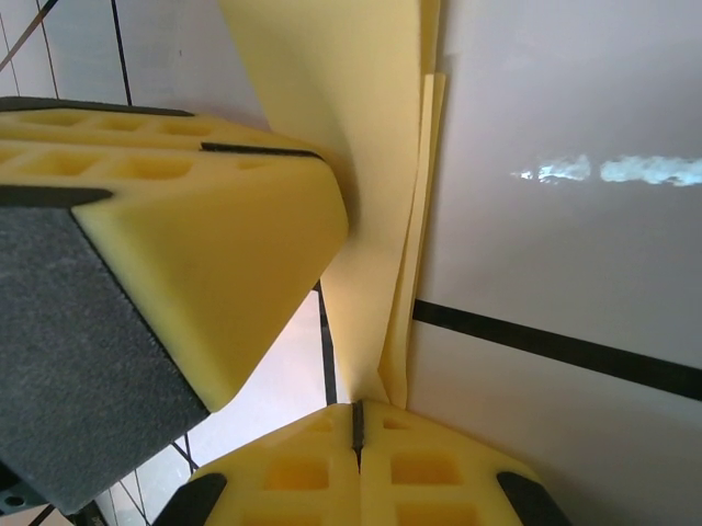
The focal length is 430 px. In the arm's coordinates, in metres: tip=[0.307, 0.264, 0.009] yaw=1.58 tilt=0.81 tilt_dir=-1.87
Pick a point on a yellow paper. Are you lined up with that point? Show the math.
Yellow paper: pixel (393, 361)
Spot straight below the gripper: (371, 420)
Offset right in the picture ≈ 0.008 m
Offset up in the picture ≈ 0.018 m
Picture right, in the arm's axes = (cos(yaw), sin(yaw)) = (cos(1.58), sin(1.58)) = (-0.009, 1.000)
Picture up, in the arm's axes = (-sin(yaw), cos(yaw)) = (-1.000, -0.009)
Move = offset right × picture right + offset up × picture up = 0.008 × (-0.009, 1.000) + 0.018 × (-1.000, -0.009) = (-0.018, 0.008) m
Goal = tip + move = (0.307, 0.264) + (-0.018, 0.008) = (0.289, 0.272) m
Distance to move = √((-0.018)² + 0.008²) = 0.01970 m
Lined up (within 0.02 m)? 0.01970 < 0.02, so yes
